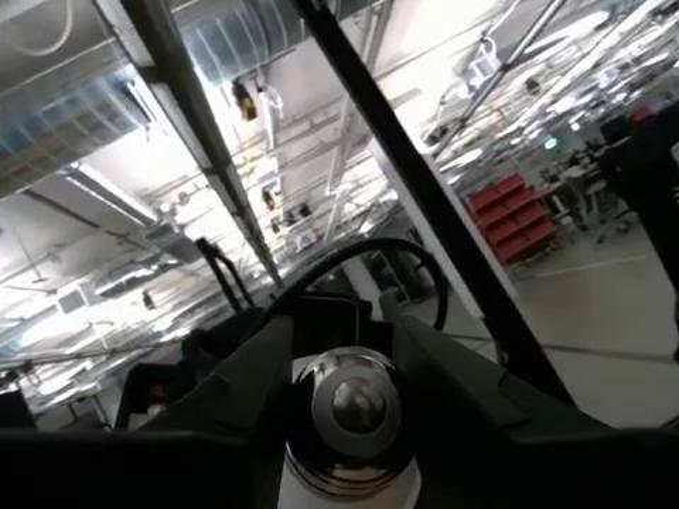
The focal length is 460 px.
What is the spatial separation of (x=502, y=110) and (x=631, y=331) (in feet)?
9.774

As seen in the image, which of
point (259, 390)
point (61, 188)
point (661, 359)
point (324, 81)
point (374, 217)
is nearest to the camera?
point (259, 390)

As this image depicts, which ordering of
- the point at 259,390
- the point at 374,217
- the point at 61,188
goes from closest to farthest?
the point at 259,390
the point at 61,188
the point at 374,217

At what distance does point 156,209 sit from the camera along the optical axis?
3736mm

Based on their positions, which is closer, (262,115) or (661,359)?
(661,359)

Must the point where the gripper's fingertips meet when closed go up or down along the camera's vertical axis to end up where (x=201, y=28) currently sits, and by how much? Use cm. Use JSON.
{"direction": "up", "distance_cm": 104.2}

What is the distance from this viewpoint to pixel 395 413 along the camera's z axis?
88 mm

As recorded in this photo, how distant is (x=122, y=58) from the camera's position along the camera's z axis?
2.011 m

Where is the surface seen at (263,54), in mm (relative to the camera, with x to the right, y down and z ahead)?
(-390, -1022, 2321)

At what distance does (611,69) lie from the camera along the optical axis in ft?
16.623

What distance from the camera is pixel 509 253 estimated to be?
4.997 metres

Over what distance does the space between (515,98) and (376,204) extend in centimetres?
187.6

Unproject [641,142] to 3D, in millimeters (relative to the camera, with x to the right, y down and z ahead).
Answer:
(337, -126, 535)

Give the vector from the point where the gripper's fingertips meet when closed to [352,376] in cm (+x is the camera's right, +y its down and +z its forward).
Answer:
(0.0, 0.4, -2.1)

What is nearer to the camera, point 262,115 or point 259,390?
point 259,390

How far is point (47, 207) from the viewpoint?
3169 millimetres

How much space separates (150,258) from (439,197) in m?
4.383

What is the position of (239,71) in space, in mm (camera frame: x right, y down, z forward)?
(-515, -940, 2324)

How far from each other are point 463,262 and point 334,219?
477.3 centimetres

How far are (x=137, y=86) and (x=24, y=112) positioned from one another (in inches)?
20.03

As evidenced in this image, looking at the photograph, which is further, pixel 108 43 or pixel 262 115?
pixel 262 115

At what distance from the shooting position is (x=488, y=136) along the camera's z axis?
203.78 inches

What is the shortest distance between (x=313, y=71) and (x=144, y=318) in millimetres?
3091

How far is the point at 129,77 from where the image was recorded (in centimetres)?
203.3

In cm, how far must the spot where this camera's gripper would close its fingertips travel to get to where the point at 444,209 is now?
52.9

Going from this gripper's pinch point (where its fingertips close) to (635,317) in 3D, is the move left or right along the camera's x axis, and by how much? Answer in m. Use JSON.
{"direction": "right", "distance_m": 1.952}

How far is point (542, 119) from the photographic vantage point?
16.907 feet
